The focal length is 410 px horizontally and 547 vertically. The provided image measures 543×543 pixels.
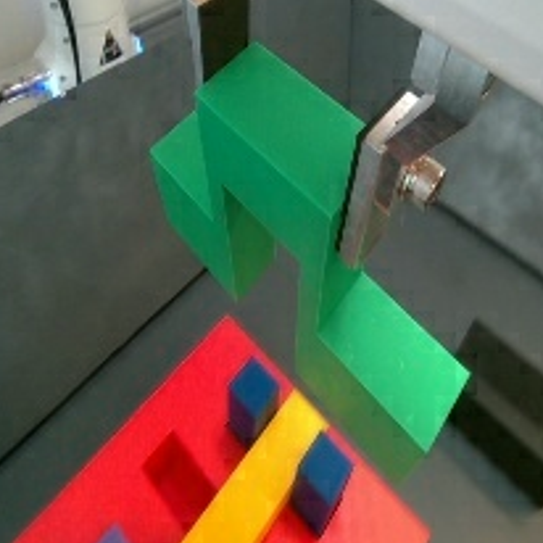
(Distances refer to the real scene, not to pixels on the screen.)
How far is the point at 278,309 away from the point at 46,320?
0.828 feet

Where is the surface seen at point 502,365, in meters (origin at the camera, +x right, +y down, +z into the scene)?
(0.250, 0.076, 0.455)

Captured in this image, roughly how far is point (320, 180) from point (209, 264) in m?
0.114

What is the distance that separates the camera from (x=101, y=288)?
17.28 inches

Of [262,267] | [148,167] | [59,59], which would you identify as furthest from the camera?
[59,59]

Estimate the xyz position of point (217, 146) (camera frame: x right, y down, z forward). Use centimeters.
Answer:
(-2.1, -3.6, 15.6)

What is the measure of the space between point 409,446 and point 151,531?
0.771 feet

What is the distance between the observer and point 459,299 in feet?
1.744

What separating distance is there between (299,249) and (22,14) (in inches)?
33.57

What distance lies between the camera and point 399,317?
177mm

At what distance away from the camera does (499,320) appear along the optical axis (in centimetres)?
51.9

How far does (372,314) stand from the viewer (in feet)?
0.584

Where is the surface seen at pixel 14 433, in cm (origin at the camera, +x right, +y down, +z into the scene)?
(-24.6, 11.7, 38.9)

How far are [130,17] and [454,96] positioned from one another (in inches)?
38.14

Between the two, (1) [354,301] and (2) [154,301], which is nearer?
(1) [354,301]

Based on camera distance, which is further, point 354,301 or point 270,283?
point 270,283

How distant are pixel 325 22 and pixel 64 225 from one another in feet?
1.504

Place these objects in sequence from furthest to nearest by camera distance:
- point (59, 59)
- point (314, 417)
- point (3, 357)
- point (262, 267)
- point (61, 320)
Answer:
point (59, 59), point (61, 320), point (3, 357), point (314, 417), point (262, 267)

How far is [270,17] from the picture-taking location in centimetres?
57.7

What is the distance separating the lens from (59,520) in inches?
12.44

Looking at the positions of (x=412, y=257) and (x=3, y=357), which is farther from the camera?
(x=412, y=257)

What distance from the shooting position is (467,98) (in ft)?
0.290

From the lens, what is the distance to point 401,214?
604 millimetres
